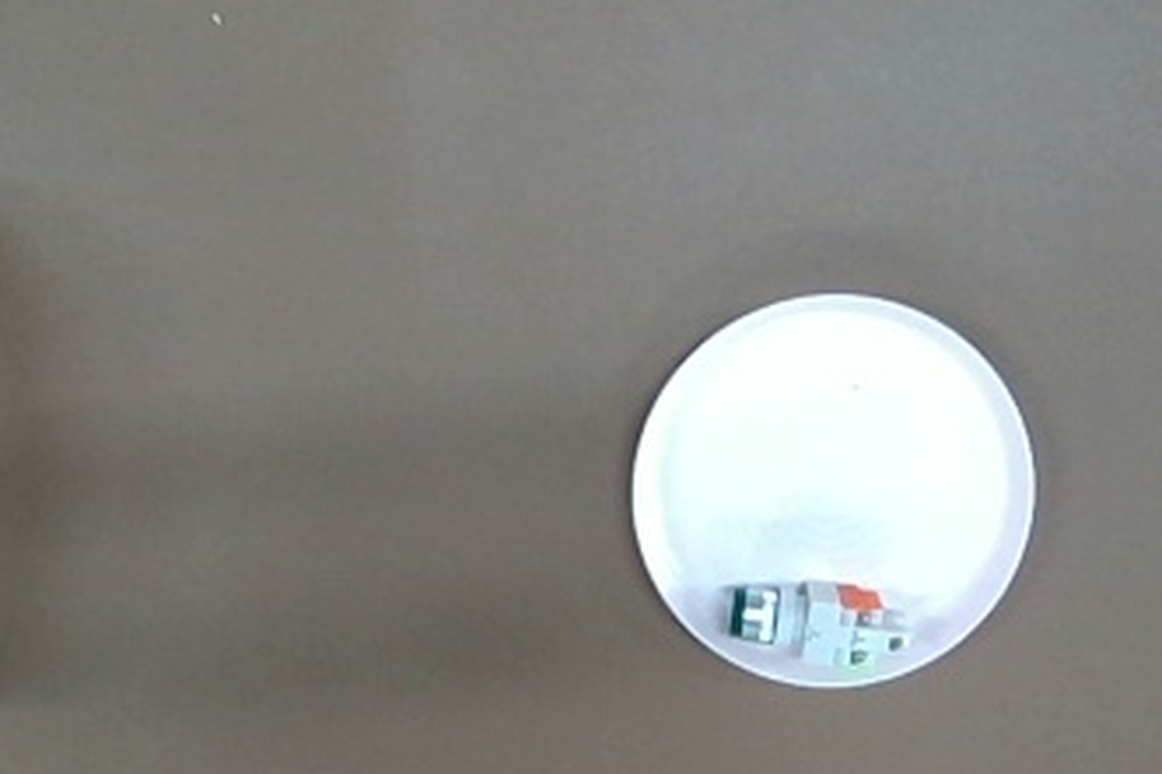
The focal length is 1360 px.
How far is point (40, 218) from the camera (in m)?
0.634
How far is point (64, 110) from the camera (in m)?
0.625
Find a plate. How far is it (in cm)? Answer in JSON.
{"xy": [834, 439], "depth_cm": 63.1}
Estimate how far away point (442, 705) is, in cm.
66.7
